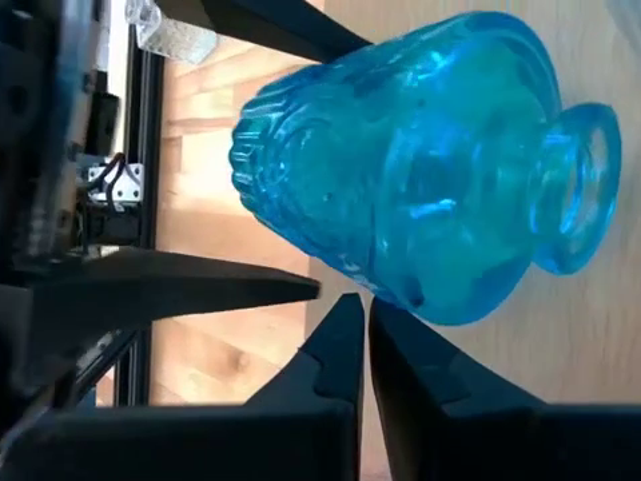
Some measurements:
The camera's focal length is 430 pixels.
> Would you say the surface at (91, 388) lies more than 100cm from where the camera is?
No.
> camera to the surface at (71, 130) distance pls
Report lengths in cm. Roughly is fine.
Roughly 13cm.
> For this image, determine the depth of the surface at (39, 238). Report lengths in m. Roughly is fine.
Roughly 0.13m.
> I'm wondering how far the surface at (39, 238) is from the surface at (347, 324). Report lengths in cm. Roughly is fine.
Roughly 10cm.
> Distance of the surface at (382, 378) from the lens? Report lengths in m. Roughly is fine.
Roughly 0.09m.
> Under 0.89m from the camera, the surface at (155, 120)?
Yes.
